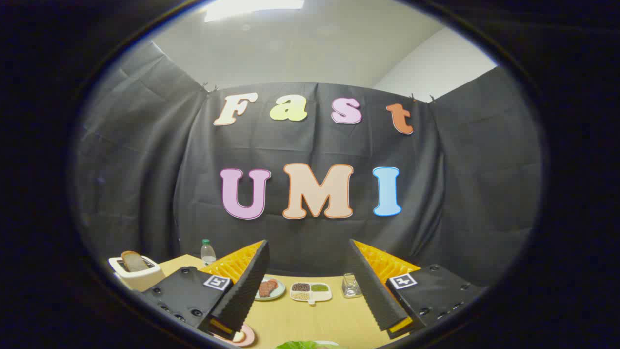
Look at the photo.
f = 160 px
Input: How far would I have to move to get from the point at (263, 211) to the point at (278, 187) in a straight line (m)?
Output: Straight line: 0.154 meters.
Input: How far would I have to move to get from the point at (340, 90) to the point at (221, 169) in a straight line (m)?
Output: Straight line: 0.925 meters.
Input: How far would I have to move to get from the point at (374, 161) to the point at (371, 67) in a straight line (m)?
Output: Straight line: 2.147 meters.
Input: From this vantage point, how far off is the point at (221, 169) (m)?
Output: Around 0.781 meters.
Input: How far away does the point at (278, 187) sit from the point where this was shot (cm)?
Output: Its depth is about 76.2 centimeters.
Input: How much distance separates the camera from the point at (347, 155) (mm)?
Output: The camera is 798 millimeters from the point at (347, 155).
